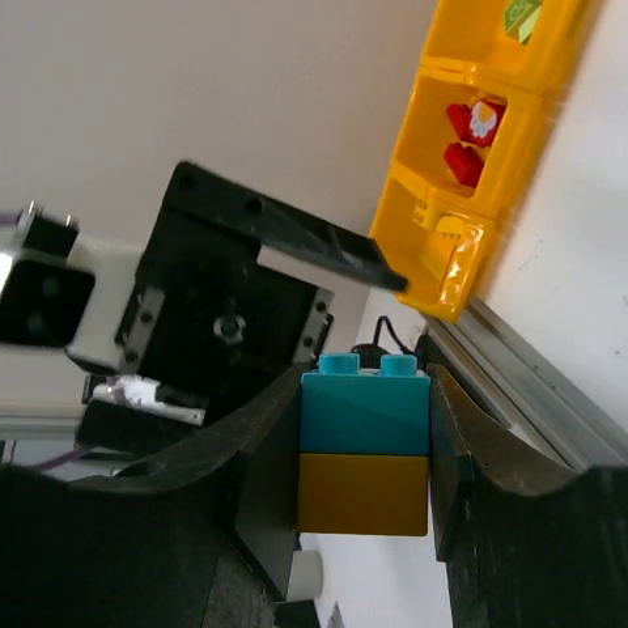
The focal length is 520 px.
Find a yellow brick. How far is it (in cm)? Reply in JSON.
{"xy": [348, 493], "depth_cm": 12.2}
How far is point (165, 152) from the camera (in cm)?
64.8
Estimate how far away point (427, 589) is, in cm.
59.1
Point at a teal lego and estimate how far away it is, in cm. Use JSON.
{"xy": [357, 411], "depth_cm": 12.3}
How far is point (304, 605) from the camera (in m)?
0.998
